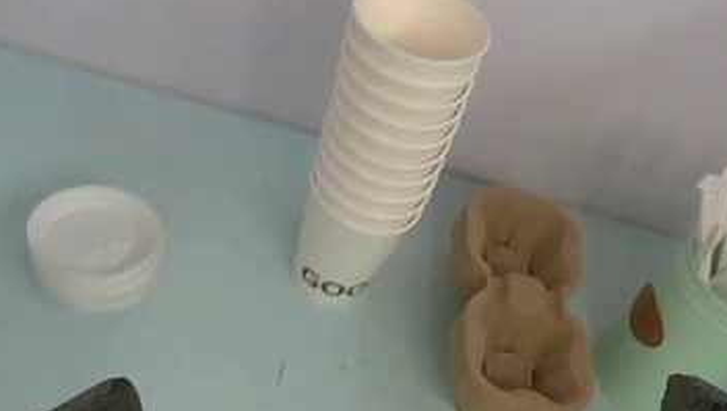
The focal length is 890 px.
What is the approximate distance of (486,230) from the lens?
2.449 feet

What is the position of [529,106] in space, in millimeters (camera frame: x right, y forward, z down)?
(154, 819, -90)

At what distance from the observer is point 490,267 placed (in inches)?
29.24

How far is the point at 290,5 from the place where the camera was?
29.95 inches

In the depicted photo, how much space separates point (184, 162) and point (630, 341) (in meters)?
0.408

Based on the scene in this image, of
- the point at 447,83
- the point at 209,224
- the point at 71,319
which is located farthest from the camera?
the point at 209,224

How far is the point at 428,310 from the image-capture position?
75.3 centimetres

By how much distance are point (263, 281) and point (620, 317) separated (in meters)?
0.338

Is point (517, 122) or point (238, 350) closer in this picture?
point (238, 350)

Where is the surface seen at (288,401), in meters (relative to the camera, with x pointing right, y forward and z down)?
(-0.055, 0.654, 0.147)

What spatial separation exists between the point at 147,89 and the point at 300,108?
138 millimetres

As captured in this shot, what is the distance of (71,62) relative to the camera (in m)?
0.818

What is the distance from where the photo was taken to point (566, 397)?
0.656m

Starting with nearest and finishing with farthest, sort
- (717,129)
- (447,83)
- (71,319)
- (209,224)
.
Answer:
(447,83), (71,319), (209,224), (717,129)

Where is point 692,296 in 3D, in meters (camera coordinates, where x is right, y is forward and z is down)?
(0.249, 0.655, 0.069)

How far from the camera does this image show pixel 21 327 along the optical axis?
2.072 ft

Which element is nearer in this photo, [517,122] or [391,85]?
[391,85]

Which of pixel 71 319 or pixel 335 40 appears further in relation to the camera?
pixel 335 40

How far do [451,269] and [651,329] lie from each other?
0.608 feet

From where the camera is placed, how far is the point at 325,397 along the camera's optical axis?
0.665 meters

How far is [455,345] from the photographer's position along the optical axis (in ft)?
2.187

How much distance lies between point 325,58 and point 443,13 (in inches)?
9.02

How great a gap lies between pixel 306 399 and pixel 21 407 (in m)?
0.197
